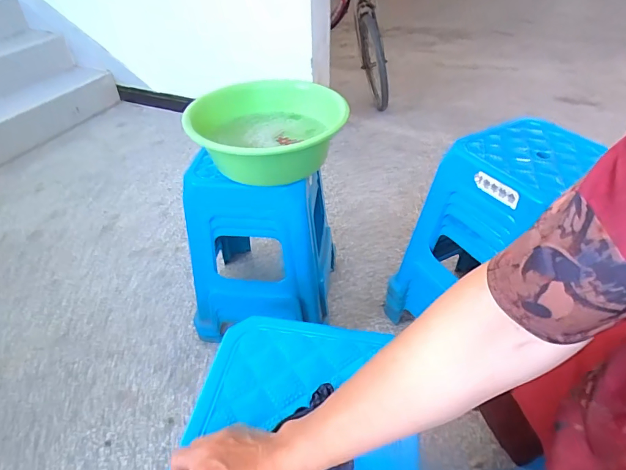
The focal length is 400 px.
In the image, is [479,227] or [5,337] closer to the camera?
[479,227]

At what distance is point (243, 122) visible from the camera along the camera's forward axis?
2.963ft

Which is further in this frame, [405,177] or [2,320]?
[405,177]

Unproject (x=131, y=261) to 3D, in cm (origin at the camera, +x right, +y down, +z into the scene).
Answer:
(-65.2, 9.6, 142.6)

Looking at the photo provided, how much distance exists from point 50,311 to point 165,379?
1.693ft

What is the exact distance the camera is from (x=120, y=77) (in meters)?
2.341

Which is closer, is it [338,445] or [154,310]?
[338,445]

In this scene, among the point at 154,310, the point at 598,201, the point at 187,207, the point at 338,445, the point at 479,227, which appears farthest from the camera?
the point at 154,310

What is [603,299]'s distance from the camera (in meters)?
0.238

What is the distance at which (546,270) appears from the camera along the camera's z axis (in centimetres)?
25.3

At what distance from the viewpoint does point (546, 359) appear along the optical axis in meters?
0.283

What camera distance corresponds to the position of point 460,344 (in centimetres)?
28.9

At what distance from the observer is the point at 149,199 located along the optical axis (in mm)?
1694

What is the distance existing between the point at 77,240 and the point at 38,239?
5.85 inches

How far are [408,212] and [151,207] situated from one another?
3.450 ft

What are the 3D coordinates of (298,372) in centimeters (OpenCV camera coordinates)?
(-1.9, 17.7, 51.2)

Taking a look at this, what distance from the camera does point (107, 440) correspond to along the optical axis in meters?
0.961

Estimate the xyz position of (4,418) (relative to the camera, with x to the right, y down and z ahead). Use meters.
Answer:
(-0.790, 0.469, 1.015)

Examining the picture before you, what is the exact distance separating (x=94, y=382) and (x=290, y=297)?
1.955ft

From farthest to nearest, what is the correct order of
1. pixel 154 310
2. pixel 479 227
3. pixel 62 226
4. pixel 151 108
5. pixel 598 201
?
pixel 151 108
pixel 62 226
pixel 154 310
pixel 479 227
pixel 598 201

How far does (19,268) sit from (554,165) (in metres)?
1.691

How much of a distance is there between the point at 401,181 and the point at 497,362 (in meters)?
1.518

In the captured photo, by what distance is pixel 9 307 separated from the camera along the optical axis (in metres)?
1.296
